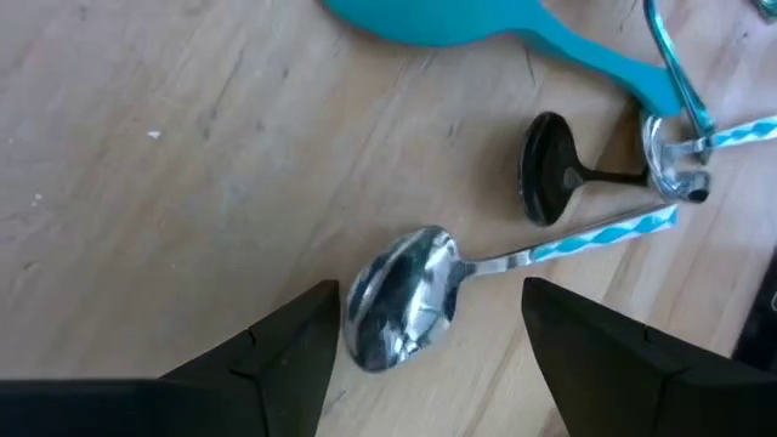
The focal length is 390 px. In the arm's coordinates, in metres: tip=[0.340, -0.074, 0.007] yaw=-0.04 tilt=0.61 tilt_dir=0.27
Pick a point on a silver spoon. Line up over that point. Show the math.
Silver spoon: at (401, 304)
Going straight down, the gripper lands at: (427, 291)
Offset right in the picture ≈ -0.012 m
Offset up in the picture ≈ 0.001 m
Picture right, in the arm's axes = (cos(yaw), sin(yaw)) = (cos(-0.04), sin(-0.04)) = (0.999, -0.040)
Picture up, in the arm's axes = (-sin(yaw), cos(yaw)) = (0.040, 0.999)
Move = offset right × picture right + offset up × picture up = -0.012 × (0.999, -0.040) + 0.001 × (0.040, 0.999) = (-0.012, 0.001) m
Goal = tip + move = (0.340, -0.074) + (-0.012, 0.001) = (0.328, -0.073) m
Distance to move = √((-0.012)² + 0.001²) = 0.012 m
Already lined up (within 0.02 m)? 0.012 < 0.02, so yes
